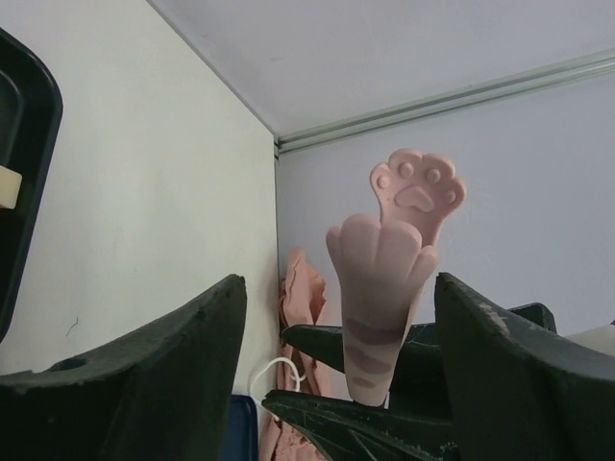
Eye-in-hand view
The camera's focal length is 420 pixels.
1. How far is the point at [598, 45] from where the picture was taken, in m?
0.656 m, roughly.
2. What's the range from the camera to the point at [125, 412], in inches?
I'd estimate 2.7 in.
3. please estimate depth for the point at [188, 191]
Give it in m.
0.529 m or so.
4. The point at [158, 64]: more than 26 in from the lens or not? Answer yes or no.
No.
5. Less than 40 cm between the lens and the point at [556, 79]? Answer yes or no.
No.
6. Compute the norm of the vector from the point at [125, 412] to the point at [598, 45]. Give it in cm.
Close to 85.7 cm.
